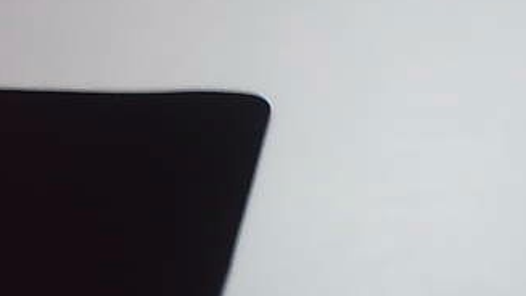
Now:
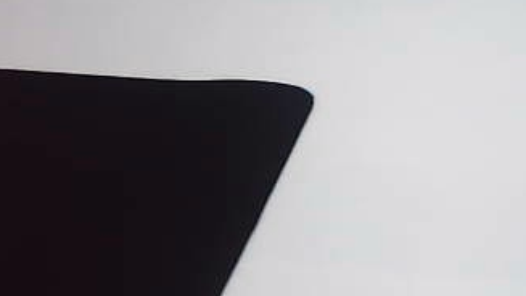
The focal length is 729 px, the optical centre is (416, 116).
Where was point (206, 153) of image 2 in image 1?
[174, 187]
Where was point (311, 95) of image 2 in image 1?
[267, 103]
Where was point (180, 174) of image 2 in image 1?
[153, 215]
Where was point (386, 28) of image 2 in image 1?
[335, 3]
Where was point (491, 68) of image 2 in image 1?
[441, 53]
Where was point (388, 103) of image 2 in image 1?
[343, 108]
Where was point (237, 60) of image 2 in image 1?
[188, 57]
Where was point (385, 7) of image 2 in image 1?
out of view
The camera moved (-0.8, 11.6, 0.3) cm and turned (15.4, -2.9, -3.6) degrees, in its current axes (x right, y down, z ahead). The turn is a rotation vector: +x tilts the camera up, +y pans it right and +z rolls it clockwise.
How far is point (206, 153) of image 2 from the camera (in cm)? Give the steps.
In image 1: (174, 187)
Lens distortion: small
Corrected for the turn = (174, 187) rotated by (-15.4, 2.9, 3.6) degrees = (190, 377)
Disparity in y = 377 - 153 = 224 px
Pixels from centre = 377 - 116 = 261 px
Depth = (focal length * move down - pixels from centre * move ahead) / disparity = (729 * 11.6 - 261 * 0.3) / 224 = (8456.4 - 78.3) / 224 = 8378.1 / 224 = 37.4 cm
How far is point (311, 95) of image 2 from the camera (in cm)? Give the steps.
In image 1: (267, 103)
Lens distortion: small
Corrected for the turn = (267, 103) rotated by (-15.4, 2.9, 3.6) degrees = (296, 293)
Disparity in y = 293 - 95 = 198 px
Pixels from centre = 293 - 116 = 177 px
Depth = (focal length * move down - pixels from centre * move ahead) / disparity = (729 * 11.6 - 177 * 0.3) / 198 = (8456.4 - 53.1) / 198 = 8403.3 / 198 = 42.4 cm
